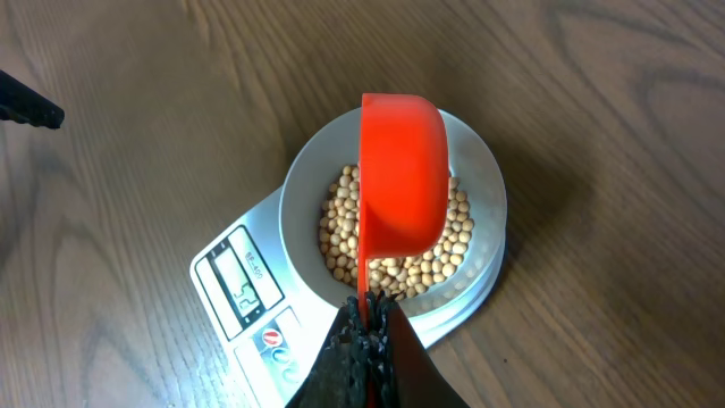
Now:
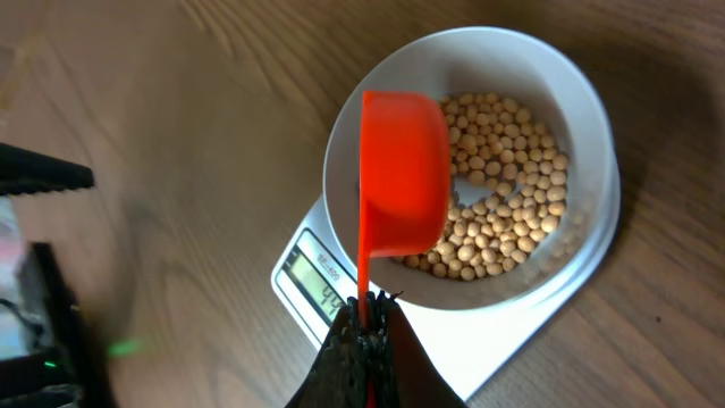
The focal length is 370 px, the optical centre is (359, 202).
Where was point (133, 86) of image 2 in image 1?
[85, 33]
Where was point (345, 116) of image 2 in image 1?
[315, 140]
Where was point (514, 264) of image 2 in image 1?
[415, 293]
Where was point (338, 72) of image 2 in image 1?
[308, 97]
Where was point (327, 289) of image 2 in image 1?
[246, 285]
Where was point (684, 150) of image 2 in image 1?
[548, 240]
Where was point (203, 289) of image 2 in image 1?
[107, 259]
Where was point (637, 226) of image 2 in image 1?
[507, 288]
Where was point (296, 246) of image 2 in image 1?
[227, 239]
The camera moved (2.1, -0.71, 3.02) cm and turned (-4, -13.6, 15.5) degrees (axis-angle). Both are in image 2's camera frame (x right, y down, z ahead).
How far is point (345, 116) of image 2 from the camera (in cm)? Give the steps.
In image 1: (315, 140)
Lens distortion: small
With the camera's turn undone = (315, 140) rotated by (4, 13.6, -15.5) degrees = (384, 116)
Parallax in x = 384 − 345 = 39 px
Pixels from centre = 384 − 359 = 25 px
Depth = (focal length × move right − pixels from centre × move ahead) / parallax = (370 × 2.1 − 25 × 3.02) / 39 = (777 − 75.5) / 39 = 701.5 / 39 = 18.0 cm
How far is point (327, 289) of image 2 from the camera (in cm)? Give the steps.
In image 1: (246, 285)
Lens distortion: small
With the camera's turn undone = (246, 285) rotated by (4, 13.6, -15.5) degrees = (358, 270)
Parallax in x = 358 − 327 = 31 px
Pixels from centre = 358 − 359 = -1 px
Depth = (focal length × move right − pixels from centre × move ahead) / parallax = (370 × 2.1 − (-1) × 3.02) / 31 = (777 − (-3.02)) / 31 = 780.02 / 31 = 25.2 cm
